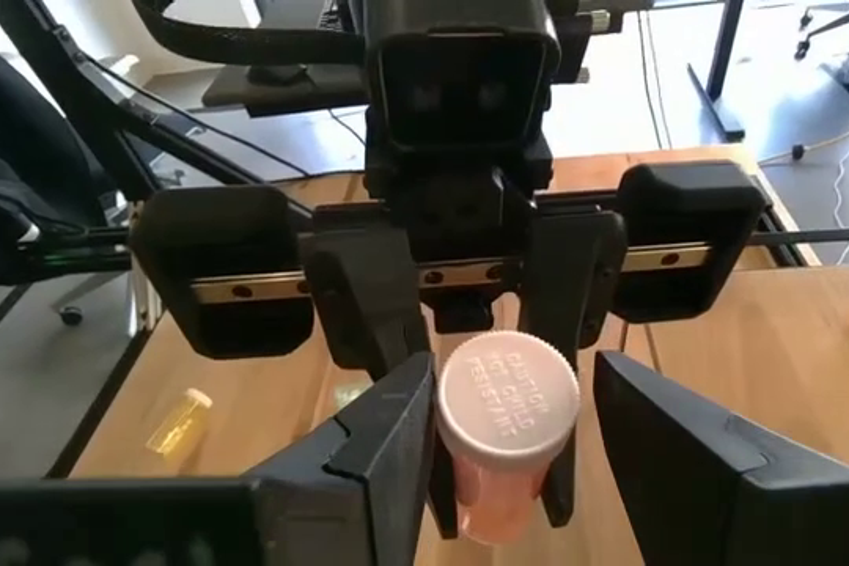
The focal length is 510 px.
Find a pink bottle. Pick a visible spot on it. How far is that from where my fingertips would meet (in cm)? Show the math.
Where the fingertips would meet: pixel (526, 370), depth ≈ 10.9 cm
Pink bottle: pixel (508, 393), depth ≈ 9.2 cm
Forward = object depth - fingertip depth = 9.2 - 10.9 = -1.7 cm
Right of the fingertips ≈ -0.5 cm
Down from the fingertips ≈ 0.1 cm
Distance = √(forward² + right² + down²) = √((-1.7)² + (-0.5)² + 0.1²) = 1.8 cm
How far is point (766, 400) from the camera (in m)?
0.299
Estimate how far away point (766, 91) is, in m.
2.448
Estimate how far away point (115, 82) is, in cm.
52.6
